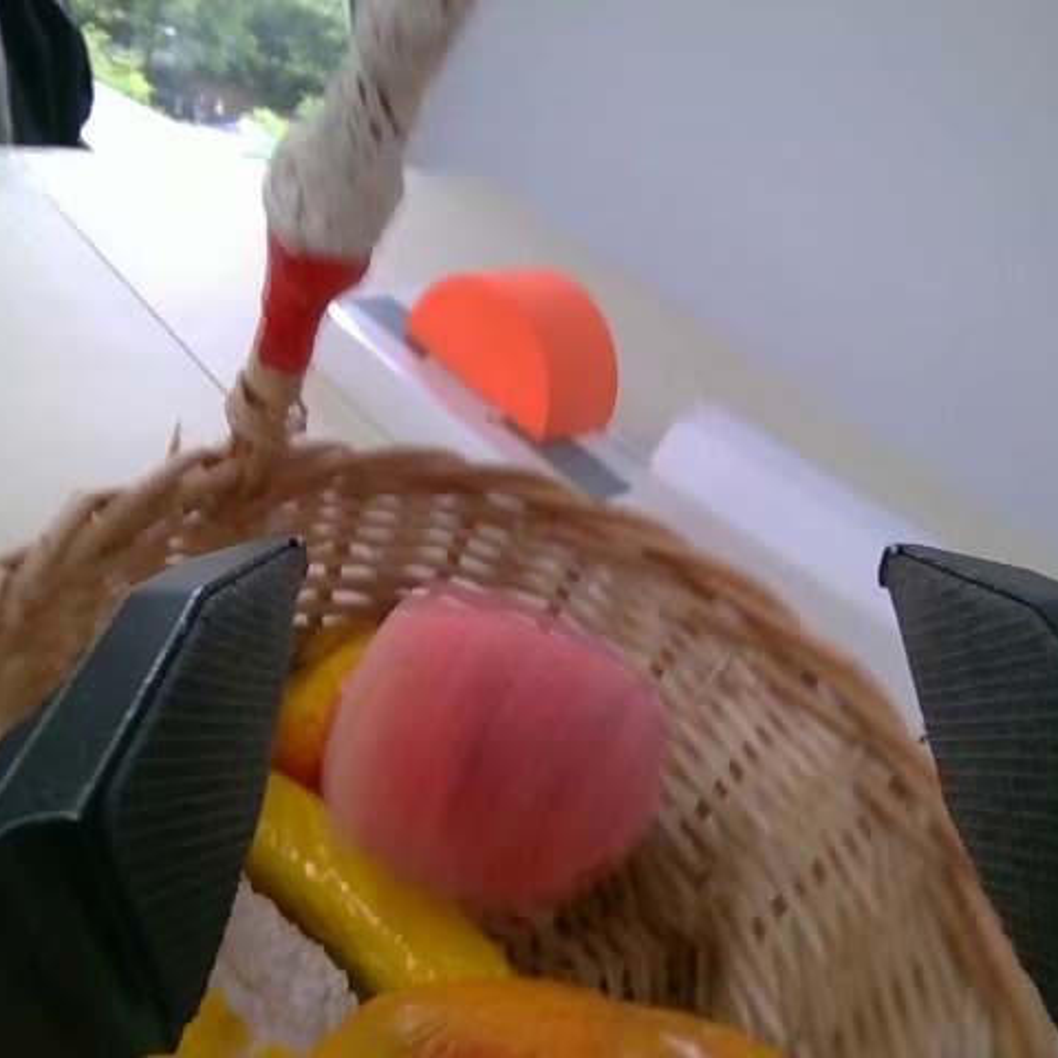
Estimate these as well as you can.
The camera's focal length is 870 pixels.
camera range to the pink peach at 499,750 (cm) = 17.3
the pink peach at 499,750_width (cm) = 7.1
